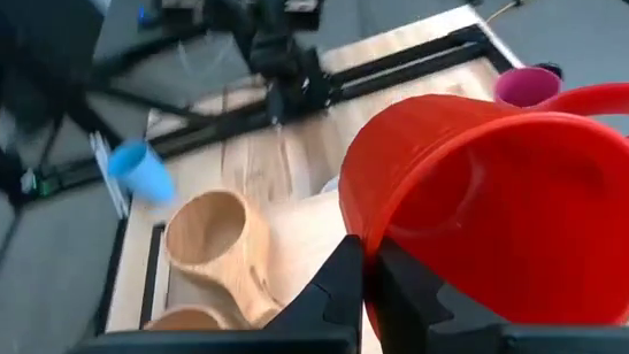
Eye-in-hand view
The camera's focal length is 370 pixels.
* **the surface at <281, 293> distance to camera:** 35.9 cm
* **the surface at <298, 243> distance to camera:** 38.9 cm
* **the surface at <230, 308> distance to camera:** 33.0 cm
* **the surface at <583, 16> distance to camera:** 201.9 cm
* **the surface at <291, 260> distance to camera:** 37.9 cm
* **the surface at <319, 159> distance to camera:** 65.7 cm
